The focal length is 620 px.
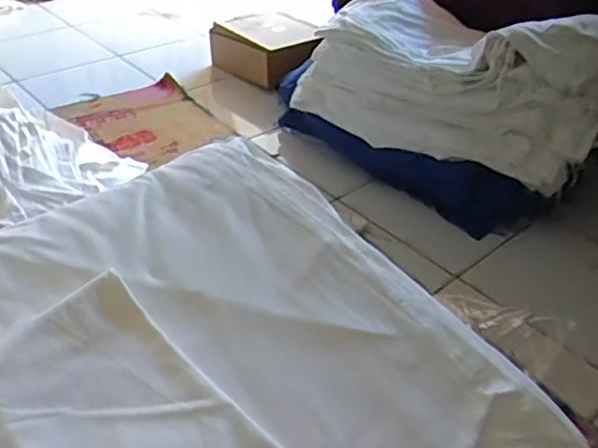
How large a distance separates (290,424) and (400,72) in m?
0.899

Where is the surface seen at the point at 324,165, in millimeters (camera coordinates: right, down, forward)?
(64, -146, 1526)

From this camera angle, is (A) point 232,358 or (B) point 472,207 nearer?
(A) point 232,358

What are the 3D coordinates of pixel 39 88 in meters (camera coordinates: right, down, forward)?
(-0.937, -0.490, 2.203)

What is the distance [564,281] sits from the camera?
128.3 cm

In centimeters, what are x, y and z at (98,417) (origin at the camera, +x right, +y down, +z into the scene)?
(-13.6, 13.1, 43.0)

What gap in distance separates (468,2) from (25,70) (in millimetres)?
1505

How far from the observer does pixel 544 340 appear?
798mm

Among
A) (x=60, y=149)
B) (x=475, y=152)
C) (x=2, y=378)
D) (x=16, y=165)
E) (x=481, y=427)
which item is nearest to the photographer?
(x=2, y=378)

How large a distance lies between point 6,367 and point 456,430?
1.090ft

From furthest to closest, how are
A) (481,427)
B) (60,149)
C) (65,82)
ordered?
(65,82), (60,149), (481,427)

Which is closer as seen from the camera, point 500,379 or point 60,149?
point 500,379

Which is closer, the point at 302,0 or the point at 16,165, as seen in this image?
the point at 16,165

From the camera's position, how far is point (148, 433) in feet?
1.414

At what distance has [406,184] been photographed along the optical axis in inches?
52.99

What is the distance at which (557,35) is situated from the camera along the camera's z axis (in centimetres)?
107.5

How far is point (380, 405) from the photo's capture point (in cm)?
49.7

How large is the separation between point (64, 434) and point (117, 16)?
2.310 metres

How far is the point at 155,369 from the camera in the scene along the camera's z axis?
1.529 feet

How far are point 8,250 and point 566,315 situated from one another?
1102mm

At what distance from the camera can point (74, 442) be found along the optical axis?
1.352 ft

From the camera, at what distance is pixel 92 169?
1.082 meters

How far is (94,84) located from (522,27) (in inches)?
65.31
